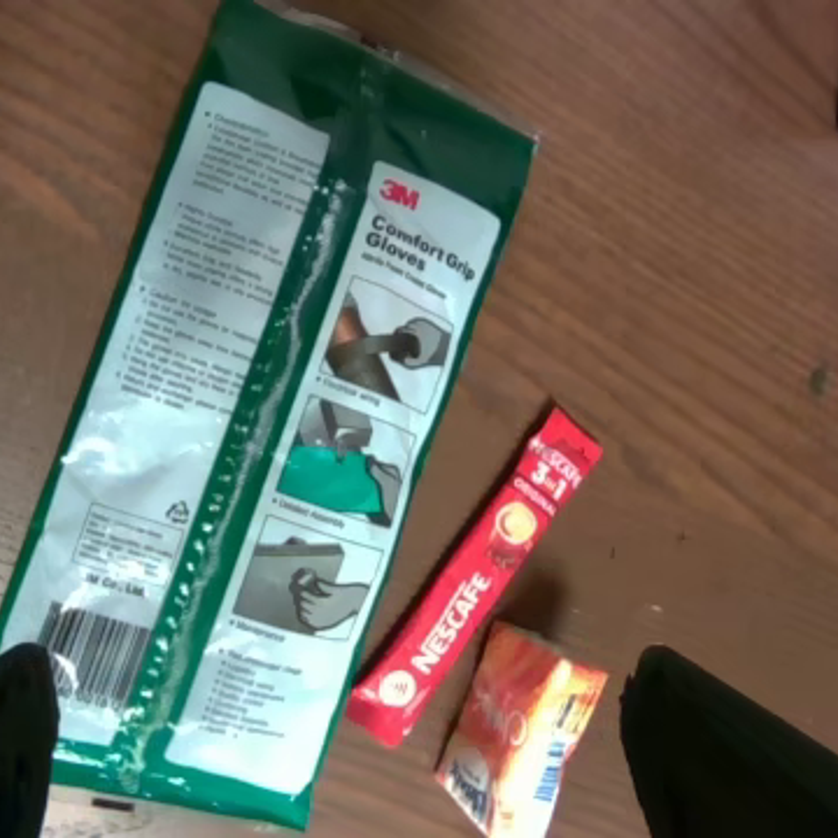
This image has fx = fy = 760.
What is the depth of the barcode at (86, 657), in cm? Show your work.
Physical size ~ 3.5 cm
Opposite edges: (39, 643), (135, 672)
Size in the image = sqrt((135 - 39)**2 + (672 - 643)**2) = 100 px
Depth = focal length * physical size / size in the image = 760 * 3.5 / 100 = 26.6 cm
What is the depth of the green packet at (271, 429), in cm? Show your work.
Physical size ~ 12.9 cm
Opposite edges: (92, 368), (416, 479)
Size in the image = sqrt((416 - 92)**2 + (479 - 368)**2) = 342 px
Depth = focal length * physical size / size in the image = 760 * 12.9 / 342 = 28.7 cm
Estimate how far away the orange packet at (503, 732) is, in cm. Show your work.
Physical size ~ 4.7 cm
Opposite edges: (460, 715), (566, 757)
Size in the image = sqrt((566 - 460)**2 + (757 - 715)**2) = 114 px
Depth = focal length * physical size / size in the image = 760 * 4.7 / 114 = 31.3 cm
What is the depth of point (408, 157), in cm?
29.6
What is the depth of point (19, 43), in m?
0.265
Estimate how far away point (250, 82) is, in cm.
28.1
